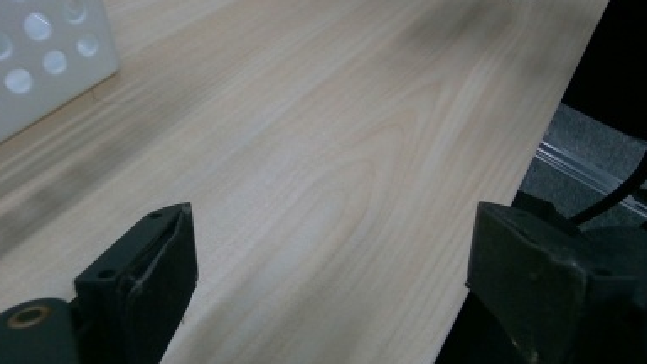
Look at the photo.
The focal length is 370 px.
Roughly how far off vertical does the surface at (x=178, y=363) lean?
approximately 90 degrees
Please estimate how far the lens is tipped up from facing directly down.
approximately 37 degrees
